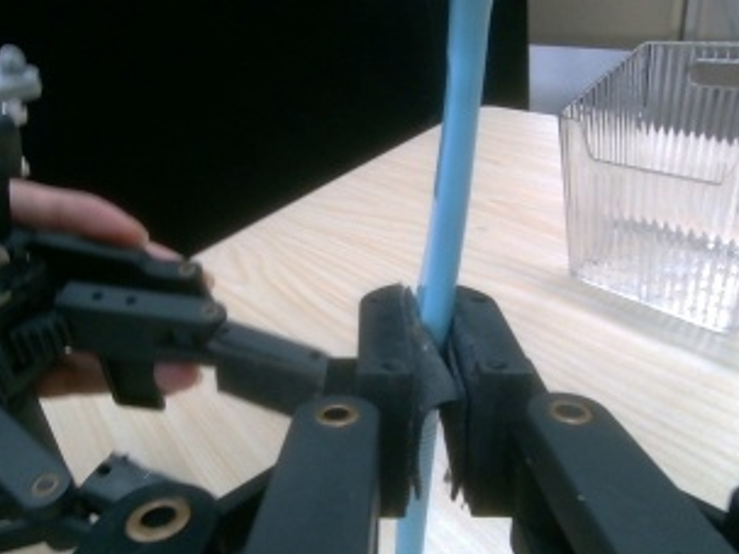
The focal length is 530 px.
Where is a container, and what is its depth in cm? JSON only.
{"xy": [703, 133], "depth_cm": 30.5}
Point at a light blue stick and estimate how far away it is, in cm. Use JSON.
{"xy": [459, 120], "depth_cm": 7.3}
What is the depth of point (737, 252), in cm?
24.1
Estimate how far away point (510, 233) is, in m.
0.39
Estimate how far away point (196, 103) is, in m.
0.66
